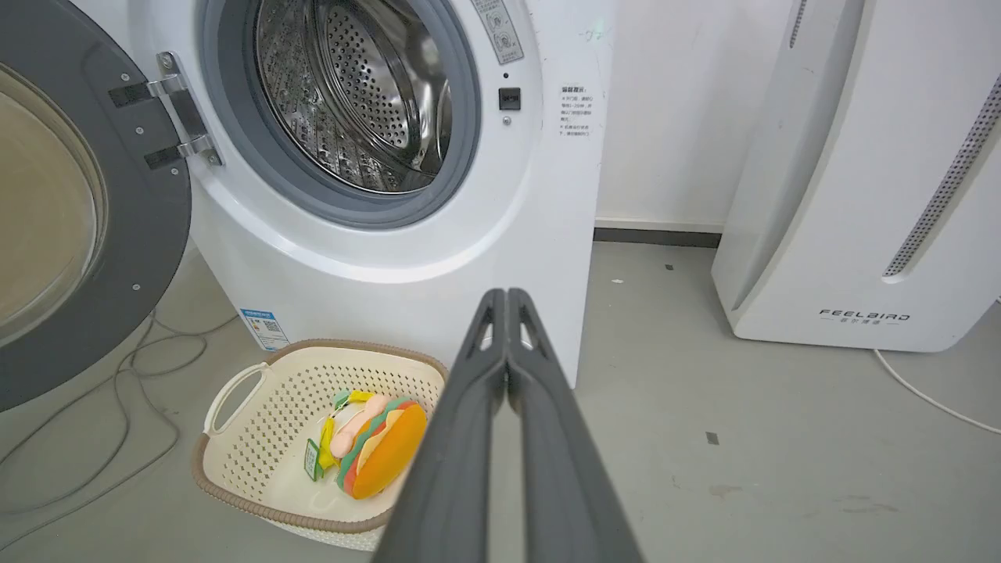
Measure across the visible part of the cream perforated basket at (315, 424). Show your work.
Real span ≈ 25.1 cm
Edges: (273, 524), (350, 341)
Span in the image = √((350 - 273)² + (524 - 341)²) = 199 px
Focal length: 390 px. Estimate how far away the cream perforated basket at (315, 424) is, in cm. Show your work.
Distance from the camera = focal length · real span / span in the image = 390 · 25.1 / 199 = 49.2 cm
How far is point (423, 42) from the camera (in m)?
0.712
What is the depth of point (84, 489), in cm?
57.4
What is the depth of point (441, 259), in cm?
53.7
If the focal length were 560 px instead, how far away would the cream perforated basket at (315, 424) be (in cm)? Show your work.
Distance from the camera = focal length · real span / span in the image = 560 · 25.1 / 199 = 70.6 cm
